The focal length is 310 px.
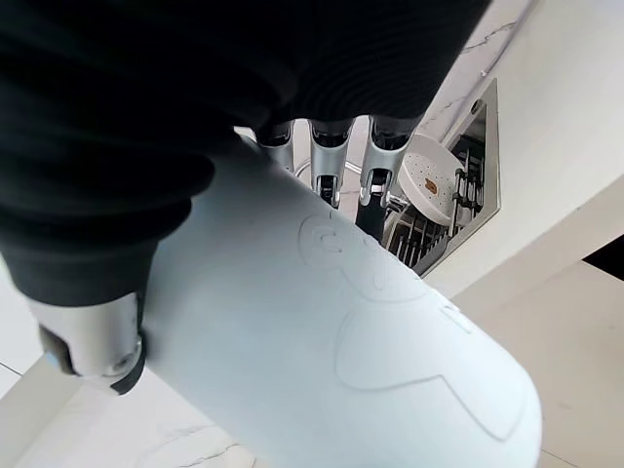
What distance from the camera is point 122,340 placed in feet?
0.267

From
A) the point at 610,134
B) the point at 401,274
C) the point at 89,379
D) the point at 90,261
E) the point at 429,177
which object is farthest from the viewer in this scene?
the point at 429,177

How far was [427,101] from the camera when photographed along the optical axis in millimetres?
81

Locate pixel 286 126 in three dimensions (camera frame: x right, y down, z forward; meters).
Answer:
(-0.004, -0.048, 0.119)

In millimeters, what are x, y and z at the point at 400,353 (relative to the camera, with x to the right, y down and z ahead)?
(35, 35, 104)

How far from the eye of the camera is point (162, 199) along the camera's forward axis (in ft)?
0.199

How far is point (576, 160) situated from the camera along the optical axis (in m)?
0.274

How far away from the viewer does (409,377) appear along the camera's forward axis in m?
0.102

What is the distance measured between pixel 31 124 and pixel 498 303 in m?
0.399

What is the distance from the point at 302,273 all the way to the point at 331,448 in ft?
0.183

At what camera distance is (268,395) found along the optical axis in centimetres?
10.0

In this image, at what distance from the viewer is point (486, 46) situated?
623 mm

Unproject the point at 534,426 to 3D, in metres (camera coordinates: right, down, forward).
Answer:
(0.083, 0.062, 0.106)

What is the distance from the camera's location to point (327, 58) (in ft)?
0.202

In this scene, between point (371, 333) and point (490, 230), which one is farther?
point (490, 230)

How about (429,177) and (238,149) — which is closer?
(238,149)

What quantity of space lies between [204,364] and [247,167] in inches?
2.69

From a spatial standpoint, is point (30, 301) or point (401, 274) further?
point (401, 274)

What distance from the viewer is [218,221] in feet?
0.340

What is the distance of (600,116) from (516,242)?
0.438 ft

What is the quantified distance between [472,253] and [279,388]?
0.344m

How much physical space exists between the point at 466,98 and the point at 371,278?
30.80 inches

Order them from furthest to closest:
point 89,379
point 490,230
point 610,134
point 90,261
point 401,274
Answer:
point 490,230 > point 610,134 > point 401,274 > point 89,379 > point 90,261
